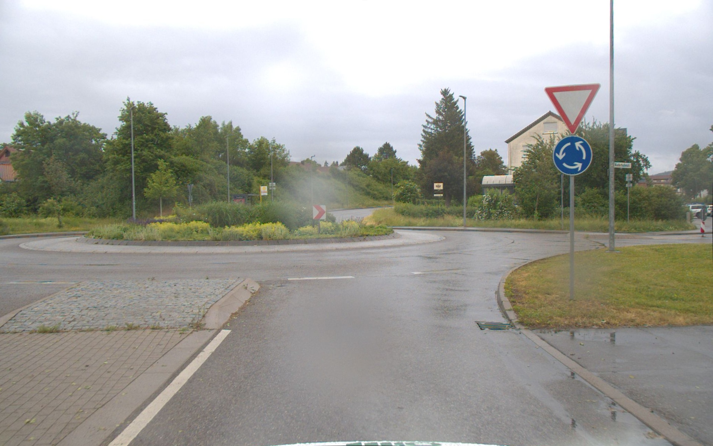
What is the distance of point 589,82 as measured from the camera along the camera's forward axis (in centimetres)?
933

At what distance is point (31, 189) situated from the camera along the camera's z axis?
63614 millimetres

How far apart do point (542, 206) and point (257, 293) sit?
34364 mm

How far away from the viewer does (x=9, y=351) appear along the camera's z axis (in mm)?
6581

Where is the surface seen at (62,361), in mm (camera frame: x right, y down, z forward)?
(-3028, 1368, 6058)

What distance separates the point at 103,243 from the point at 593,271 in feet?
55.9

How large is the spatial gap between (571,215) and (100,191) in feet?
149

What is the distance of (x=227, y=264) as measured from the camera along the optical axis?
15.5 meters

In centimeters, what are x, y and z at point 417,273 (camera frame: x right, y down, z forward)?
(125, 116, 1354)

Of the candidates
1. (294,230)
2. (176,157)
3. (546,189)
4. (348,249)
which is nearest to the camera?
(348,249)

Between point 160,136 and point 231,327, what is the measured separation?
52650 millimetres

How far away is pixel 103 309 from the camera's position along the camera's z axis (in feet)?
27.6

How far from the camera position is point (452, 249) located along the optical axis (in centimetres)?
1927

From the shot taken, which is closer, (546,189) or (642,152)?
(546,189)

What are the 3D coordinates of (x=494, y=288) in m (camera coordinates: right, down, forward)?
(2.53, 1.26, 11.48)

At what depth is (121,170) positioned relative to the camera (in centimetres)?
5579

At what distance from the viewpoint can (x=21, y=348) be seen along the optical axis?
673 cm

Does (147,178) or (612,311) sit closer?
(612,311)

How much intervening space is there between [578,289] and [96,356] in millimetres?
7490

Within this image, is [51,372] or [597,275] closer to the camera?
[51,372]

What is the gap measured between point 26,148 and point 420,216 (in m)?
44.1

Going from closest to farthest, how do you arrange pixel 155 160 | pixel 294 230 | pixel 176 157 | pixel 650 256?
1. pixel 650 256
2. pixel 294 230
3. pixel 155 160
4. pixel 176 157

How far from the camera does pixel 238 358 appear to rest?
20.9ft
